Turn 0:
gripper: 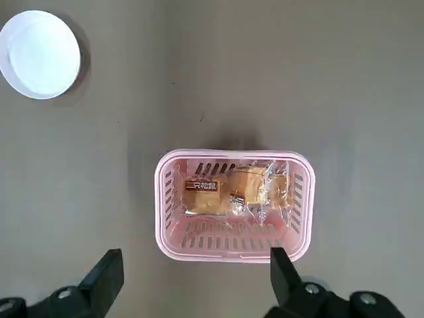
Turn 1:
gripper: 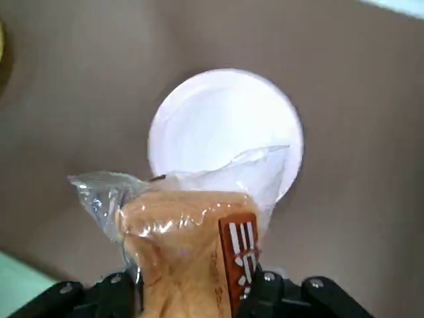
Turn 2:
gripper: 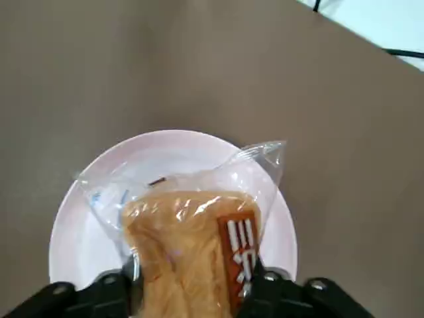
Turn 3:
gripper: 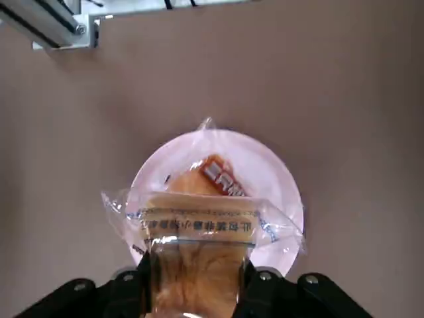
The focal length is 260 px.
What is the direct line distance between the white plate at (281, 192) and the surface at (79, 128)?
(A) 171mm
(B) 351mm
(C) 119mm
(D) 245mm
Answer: (D)
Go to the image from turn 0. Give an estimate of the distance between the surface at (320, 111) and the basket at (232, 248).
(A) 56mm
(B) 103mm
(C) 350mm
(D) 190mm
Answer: (C)
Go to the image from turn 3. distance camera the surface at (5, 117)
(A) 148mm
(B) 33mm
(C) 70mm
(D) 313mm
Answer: (D)
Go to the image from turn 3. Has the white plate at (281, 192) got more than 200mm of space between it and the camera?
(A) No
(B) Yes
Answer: (B)
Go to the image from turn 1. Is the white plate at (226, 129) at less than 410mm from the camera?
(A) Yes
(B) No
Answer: (A)
